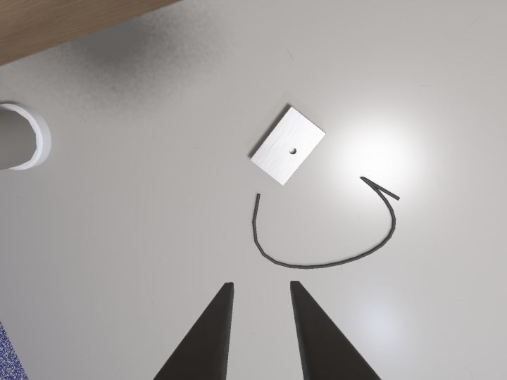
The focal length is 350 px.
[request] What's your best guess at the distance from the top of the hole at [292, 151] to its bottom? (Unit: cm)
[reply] 1.0
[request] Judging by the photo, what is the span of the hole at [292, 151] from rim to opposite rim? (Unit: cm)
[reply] 0.9
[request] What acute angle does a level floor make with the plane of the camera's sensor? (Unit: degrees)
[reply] 16
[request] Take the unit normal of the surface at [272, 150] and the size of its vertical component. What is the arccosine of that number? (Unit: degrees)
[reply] 0
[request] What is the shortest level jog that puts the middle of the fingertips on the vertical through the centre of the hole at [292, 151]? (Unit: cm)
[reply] 0.5
